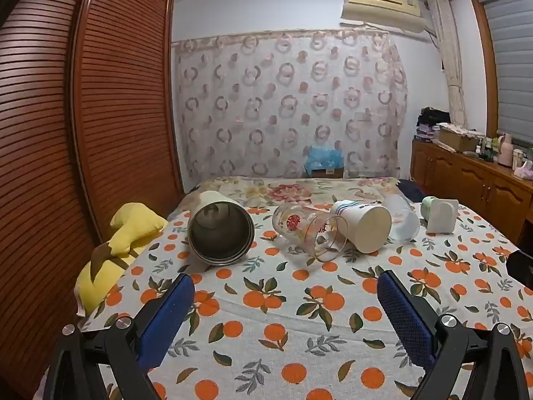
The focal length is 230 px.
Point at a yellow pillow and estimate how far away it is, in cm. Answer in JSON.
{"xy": [117, 251], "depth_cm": 43.2}
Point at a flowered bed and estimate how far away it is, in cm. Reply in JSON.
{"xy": [305, 190], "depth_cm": 137.0}
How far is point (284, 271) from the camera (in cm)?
28.9
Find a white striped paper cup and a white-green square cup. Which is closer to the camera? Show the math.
White striped paper cup: pixel (362, 223), depth ~ 29.3 cm
White-green square cup: pixel (440, 214), depth ~ 33.6 cm
Compare the depths: 29.3 < 33.6
Answer: white striped paper cup
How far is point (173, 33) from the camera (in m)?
1.642
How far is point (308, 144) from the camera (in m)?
2.159
